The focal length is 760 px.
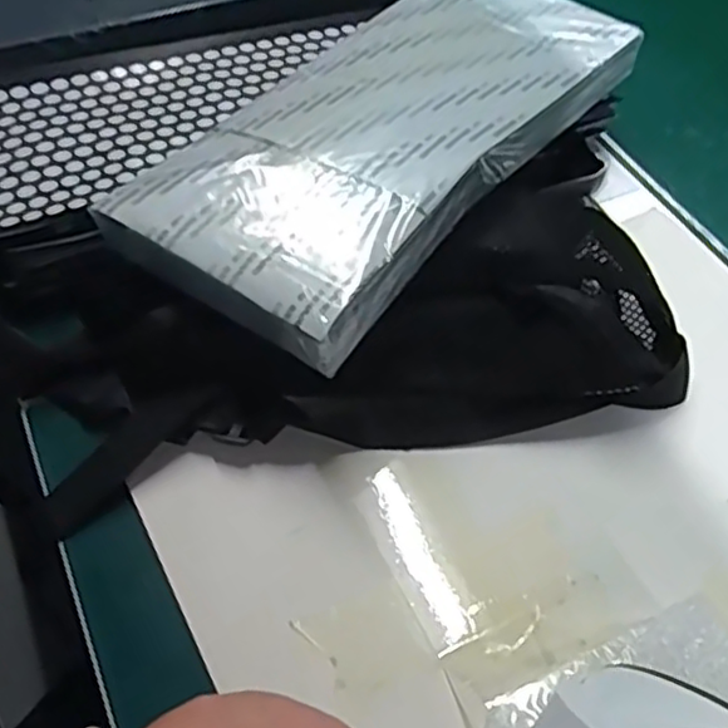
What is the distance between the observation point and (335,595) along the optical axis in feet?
1.074

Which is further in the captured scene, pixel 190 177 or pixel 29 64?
pixel 29 64

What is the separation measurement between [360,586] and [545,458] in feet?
0.354

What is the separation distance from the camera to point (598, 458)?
1.182ft

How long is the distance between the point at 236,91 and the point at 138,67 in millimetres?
62

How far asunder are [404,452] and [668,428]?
0.134 m

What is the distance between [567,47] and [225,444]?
309mm

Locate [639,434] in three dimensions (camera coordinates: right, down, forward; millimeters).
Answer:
(138, 35, 369)

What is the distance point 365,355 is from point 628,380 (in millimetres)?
127

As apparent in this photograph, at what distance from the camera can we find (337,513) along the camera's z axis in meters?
0.350

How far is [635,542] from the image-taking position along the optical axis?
0.331m

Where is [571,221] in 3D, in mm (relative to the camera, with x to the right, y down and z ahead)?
(110, -75, 401)

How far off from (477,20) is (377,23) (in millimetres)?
61

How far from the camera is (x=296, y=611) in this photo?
32.3 cm

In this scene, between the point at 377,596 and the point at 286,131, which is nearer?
the point at 377,596

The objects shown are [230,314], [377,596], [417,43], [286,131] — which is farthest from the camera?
[417,43]

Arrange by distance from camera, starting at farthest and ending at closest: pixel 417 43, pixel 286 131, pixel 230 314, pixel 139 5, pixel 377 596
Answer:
pixel 139 5
pixel 417 43
pixel 286 131
pixel 230 314
pixel 377 596

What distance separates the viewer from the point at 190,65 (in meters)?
0.501

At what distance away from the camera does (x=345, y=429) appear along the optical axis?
370mm

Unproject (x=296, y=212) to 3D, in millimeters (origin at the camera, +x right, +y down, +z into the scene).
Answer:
(-30, -68, 360)

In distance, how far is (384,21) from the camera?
47.5cm

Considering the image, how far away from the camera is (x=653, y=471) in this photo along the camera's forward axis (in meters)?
0.356

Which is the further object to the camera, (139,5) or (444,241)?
(139,5)
